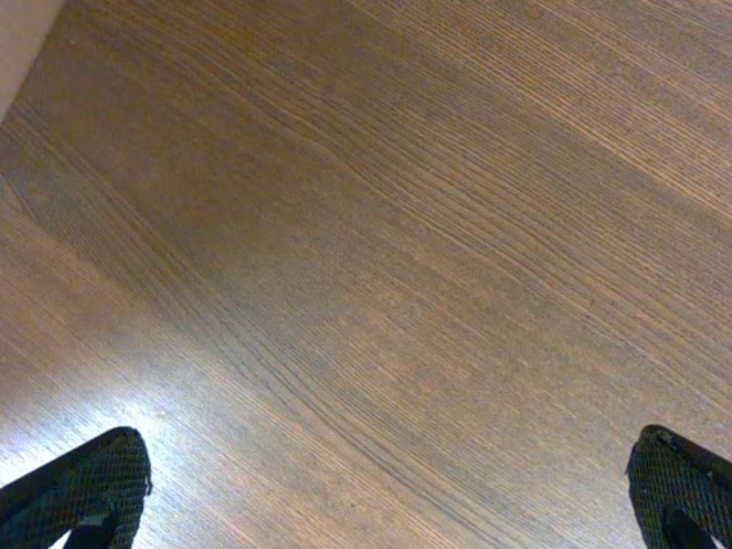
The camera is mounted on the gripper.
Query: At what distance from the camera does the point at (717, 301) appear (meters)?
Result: 0.30 m.
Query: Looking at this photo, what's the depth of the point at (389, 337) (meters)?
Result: 0.35 m.
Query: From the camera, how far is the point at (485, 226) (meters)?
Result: 0.34 m.
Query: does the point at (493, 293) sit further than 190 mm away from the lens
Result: Yep.
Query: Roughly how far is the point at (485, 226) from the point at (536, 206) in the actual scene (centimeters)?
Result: 4 cm.
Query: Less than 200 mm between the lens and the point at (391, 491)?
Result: Nope.
